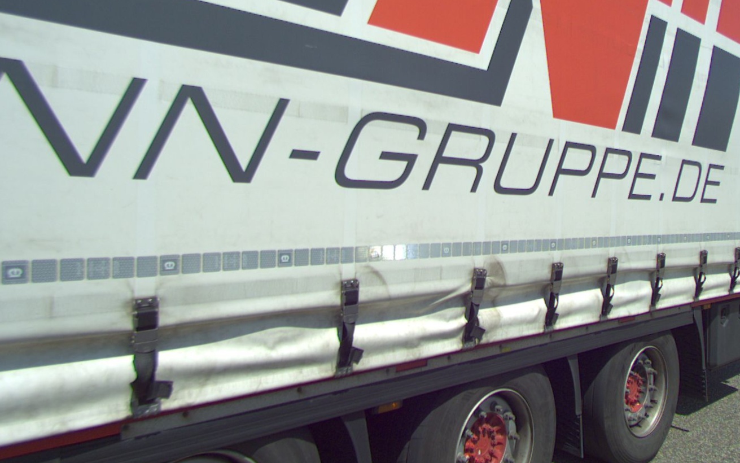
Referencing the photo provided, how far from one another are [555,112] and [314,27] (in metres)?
1.23

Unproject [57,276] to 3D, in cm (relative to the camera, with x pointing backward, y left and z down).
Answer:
(-133, 69, 10)

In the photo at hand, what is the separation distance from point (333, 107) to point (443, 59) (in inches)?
16.7

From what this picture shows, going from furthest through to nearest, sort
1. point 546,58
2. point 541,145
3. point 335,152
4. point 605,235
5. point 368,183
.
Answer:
point 605,235, point 541,145, point 546,58, point 368,183, point 335,152

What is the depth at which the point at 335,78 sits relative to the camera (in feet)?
5.32

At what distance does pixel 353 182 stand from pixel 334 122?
0.26 meters

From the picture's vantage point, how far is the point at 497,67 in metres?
1.95

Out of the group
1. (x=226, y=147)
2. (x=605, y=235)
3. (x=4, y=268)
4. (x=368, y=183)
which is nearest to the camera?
(x=4, y=268)

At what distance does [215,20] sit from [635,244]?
7.54ft

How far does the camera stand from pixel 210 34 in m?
1.49

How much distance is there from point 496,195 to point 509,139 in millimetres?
302

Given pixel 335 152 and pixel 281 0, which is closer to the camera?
pixel 281 0

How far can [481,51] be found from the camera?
185cm

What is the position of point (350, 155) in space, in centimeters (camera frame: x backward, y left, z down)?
(-172, 5, -22)

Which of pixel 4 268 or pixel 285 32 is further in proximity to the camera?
pixel 285 32

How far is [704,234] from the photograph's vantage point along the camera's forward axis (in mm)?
3272

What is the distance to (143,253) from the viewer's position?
4.88 ft

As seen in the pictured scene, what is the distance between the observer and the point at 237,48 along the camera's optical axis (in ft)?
4.97

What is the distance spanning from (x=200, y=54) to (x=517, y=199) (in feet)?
4.13

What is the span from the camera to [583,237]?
98.6 inches

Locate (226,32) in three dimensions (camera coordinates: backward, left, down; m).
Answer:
(-1.57, 0.39, -0.52)

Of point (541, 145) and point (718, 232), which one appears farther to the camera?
point (718, 232)

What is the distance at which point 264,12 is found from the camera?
1496 millimetres
